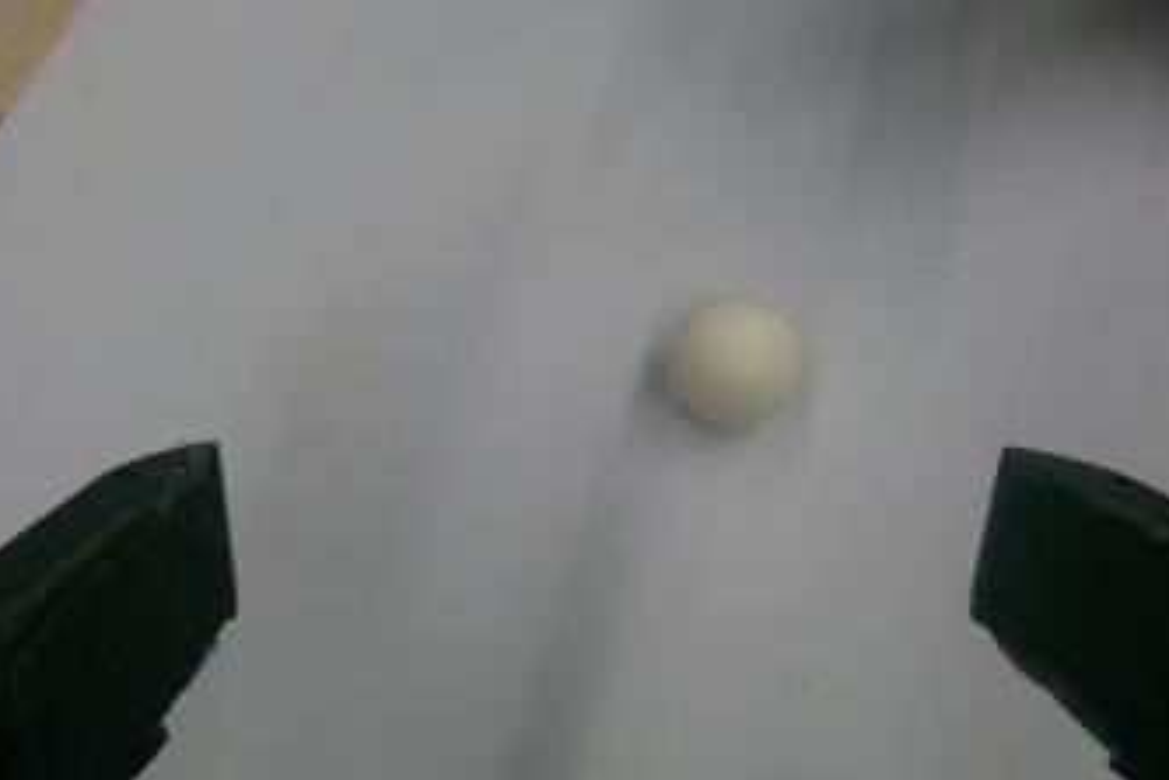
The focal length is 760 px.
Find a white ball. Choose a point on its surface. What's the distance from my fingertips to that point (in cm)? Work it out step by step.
Where the fingertips would meet: pixel (600, 470), depth ≈ 11.4 cm
White ball: pixel (740, 344), depth ≈ 22.1 cm
Ahead = object depth - fingertip depth = 22.1 - 11.4 = 10.7 cm
Right of the fingertips ≈ 5.0 cm
Down from the fingertips ≈ -2.9 cm
Straight-line distance = √(ahead² + right² + down²) = √(10.7² + 5.0² + (-2.9)²) = 12.2 cm
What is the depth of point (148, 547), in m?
0.070
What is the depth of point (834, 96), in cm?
29.9
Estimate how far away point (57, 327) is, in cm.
29.8
